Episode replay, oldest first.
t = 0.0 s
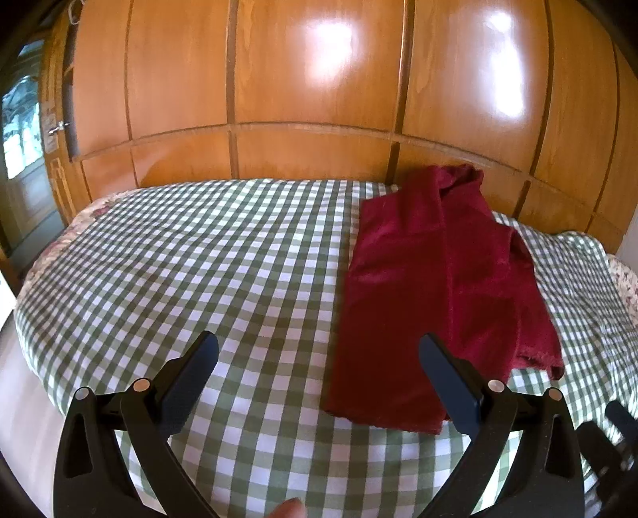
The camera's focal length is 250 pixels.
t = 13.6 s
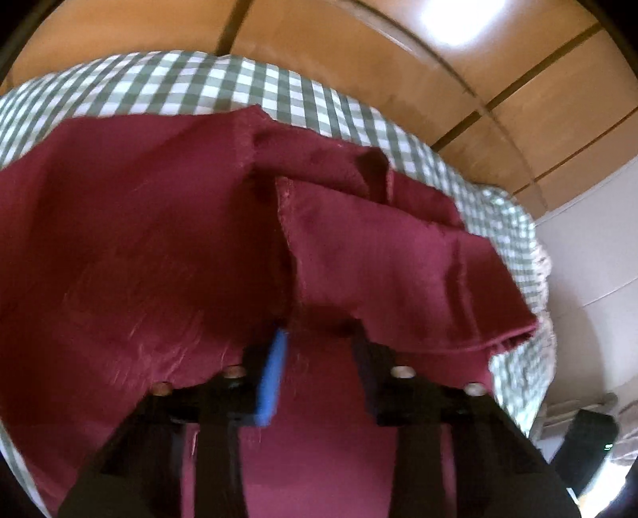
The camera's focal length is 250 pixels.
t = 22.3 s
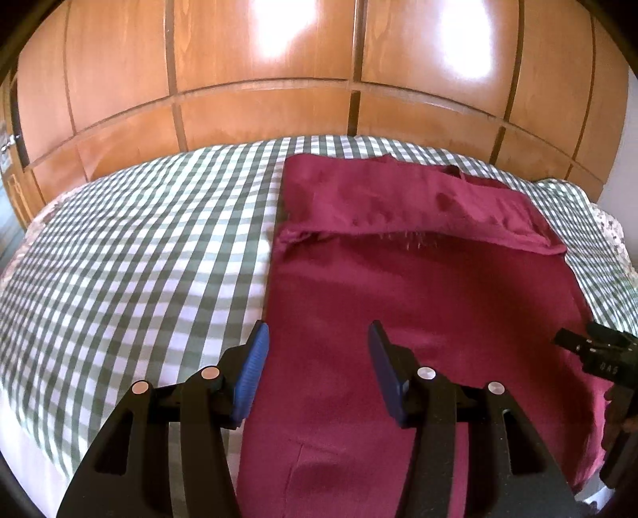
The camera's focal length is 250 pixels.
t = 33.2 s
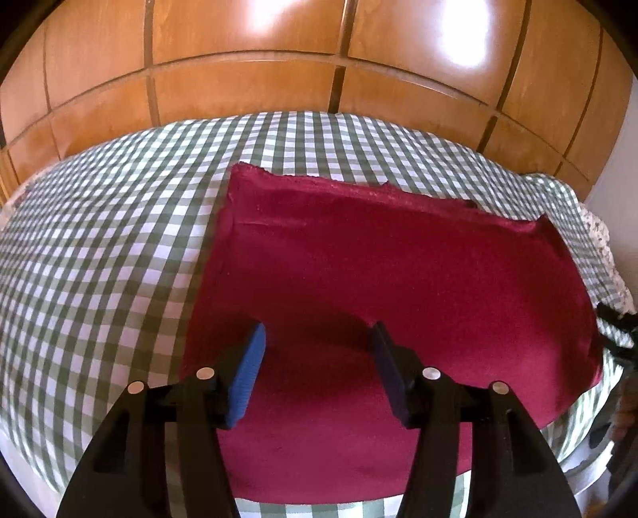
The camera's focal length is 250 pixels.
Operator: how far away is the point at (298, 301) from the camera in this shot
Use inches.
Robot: 5.7 inches.
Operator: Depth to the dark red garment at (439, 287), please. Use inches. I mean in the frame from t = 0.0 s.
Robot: 9.8 inches.
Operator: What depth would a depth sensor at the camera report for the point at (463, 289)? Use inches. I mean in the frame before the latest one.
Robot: 7.9 inches.
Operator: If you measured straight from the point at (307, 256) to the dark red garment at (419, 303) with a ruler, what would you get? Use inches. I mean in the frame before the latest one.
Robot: 4.2 inches.
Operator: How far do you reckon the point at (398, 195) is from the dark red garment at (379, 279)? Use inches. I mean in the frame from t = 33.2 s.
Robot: 4.2 inches.
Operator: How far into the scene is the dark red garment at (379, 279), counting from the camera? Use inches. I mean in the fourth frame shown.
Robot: 6.3 inches.
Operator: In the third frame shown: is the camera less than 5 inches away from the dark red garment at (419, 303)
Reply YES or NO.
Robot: NO.
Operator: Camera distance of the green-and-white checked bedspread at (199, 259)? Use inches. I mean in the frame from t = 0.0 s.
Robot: 13.1 inches.
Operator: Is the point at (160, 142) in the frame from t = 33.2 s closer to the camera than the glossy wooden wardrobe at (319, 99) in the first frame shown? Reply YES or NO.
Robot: YES.
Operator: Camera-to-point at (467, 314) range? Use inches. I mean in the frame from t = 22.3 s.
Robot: 7.2 inches.
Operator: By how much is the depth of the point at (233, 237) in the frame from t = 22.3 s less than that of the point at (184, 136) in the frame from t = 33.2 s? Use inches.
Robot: 2.8 inches.
